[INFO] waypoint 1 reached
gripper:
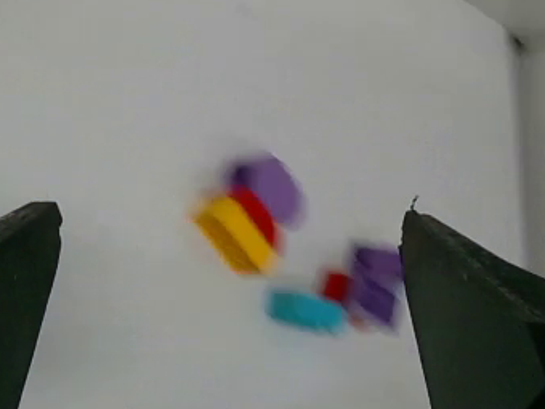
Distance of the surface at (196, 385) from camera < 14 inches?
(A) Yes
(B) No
(B) No
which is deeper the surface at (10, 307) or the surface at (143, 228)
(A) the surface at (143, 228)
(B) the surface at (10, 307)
(A) the surface at (143, 228)
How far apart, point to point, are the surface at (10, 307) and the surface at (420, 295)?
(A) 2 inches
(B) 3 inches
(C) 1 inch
(B) 3 inches
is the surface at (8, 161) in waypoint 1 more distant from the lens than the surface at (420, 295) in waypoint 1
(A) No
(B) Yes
(B) Yes
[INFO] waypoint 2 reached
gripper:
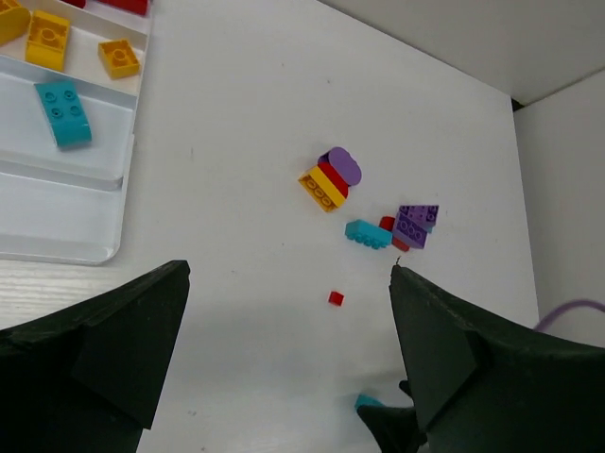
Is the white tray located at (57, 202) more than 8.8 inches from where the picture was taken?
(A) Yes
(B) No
(A) Yes
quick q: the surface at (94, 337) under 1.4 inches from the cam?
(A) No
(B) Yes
(A) No
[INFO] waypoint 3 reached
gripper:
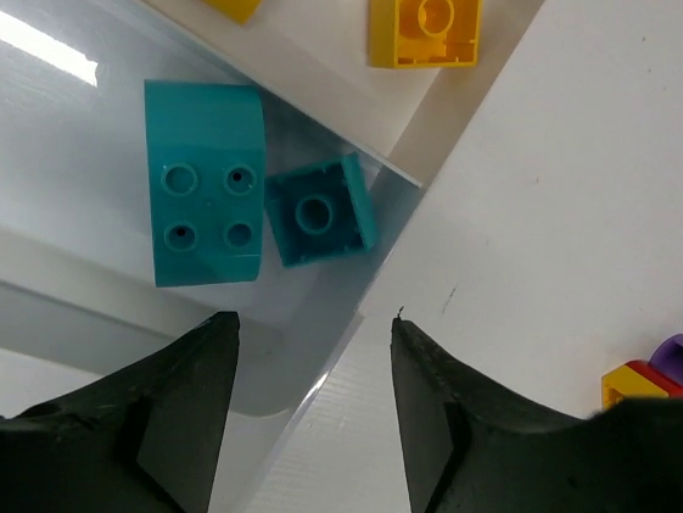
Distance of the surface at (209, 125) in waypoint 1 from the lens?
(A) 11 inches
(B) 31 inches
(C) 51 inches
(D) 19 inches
(D) 19 inches
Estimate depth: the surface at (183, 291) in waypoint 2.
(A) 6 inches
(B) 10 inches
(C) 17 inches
(A) 6 inches
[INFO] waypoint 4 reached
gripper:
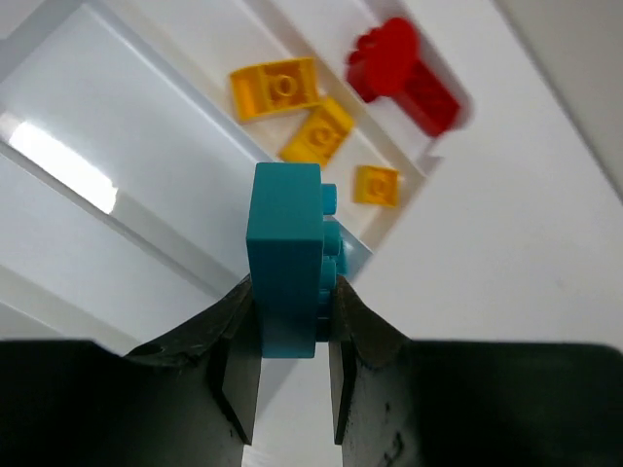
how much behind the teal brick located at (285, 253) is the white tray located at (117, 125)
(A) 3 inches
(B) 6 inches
(B) 6 inches
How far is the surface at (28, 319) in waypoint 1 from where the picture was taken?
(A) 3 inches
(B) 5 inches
(B) 5 inches
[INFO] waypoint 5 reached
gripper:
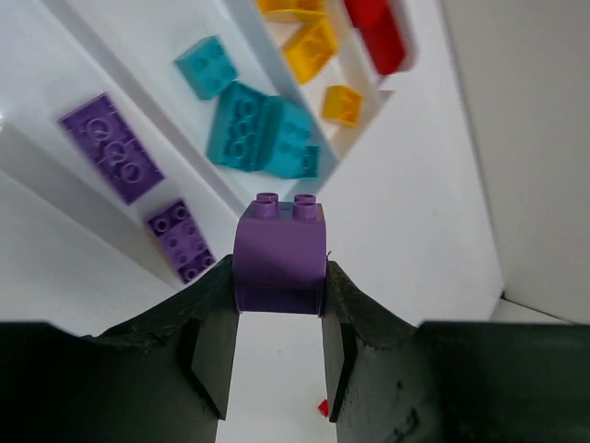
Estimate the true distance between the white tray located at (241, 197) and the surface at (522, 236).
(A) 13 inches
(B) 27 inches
(B) 27 inches
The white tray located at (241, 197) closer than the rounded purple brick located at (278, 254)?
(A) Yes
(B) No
(B) No
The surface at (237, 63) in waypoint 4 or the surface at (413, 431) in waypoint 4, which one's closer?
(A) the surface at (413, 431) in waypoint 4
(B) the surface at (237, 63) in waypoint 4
(A) the surface at (413, 431) in waypoint 4
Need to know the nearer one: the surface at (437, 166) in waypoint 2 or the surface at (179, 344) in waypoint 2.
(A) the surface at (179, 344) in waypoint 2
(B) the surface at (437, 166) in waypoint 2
(A) the surface at (179, 344) in waypoint 2
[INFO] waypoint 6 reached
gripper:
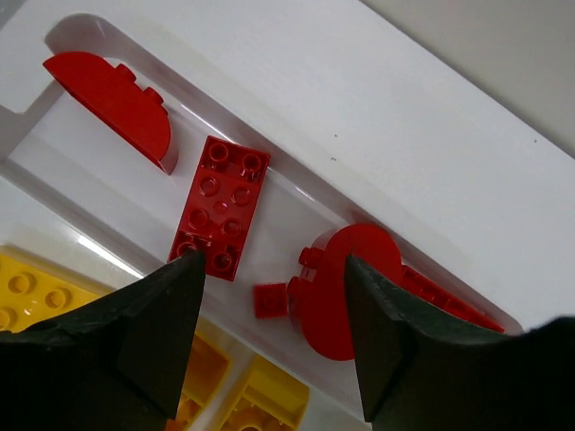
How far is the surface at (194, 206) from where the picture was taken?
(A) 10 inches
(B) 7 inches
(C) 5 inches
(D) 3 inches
(B) 7 inches
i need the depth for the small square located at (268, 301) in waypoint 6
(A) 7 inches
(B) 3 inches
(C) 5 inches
(A) 7 inches
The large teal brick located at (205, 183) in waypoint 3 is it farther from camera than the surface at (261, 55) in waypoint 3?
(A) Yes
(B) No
(B) No
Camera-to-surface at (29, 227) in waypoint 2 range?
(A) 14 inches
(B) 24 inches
(A) 14 inches
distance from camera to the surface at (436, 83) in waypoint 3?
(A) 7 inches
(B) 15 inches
(A) 7 inches
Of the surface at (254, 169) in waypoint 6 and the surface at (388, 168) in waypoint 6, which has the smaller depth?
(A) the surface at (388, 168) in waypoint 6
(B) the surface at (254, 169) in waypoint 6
(B) the surface at (254, 169) in waypoint 6
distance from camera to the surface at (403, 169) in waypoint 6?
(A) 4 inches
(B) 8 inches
(B) 8 inches
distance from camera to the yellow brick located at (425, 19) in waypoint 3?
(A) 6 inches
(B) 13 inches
(A) 6 inches
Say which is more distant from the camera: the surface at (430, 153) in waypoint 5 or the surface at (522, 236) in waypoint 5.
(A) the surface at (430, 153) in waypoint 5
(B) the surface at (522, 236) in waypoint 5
(B) the surface at (522, 236) in waypoint 5
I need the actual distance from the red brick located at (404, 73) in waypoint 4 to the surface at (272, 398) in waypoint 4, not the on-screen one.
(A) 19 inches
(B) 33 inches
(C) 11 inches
(C) 11 inches
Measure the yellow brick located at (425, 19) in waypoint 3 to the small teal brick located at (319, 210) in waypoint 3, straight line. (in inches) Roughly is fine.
3 inches.
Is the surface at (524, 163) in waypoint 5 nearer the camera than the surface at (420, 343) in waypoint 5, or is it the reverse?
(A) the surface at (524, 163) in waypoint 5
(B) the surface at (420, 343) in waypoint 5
(B) the surface at (420, 343) in waypoint 5
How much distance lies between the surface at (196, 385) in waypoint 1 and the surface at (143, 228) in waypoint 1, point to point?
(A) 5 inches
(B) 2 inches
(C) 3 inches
(A) 5 inches
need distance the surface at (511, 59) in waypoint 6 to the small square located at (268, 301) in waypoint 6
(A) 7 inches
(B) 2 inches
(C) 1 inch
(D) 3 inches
(A) 7 inches
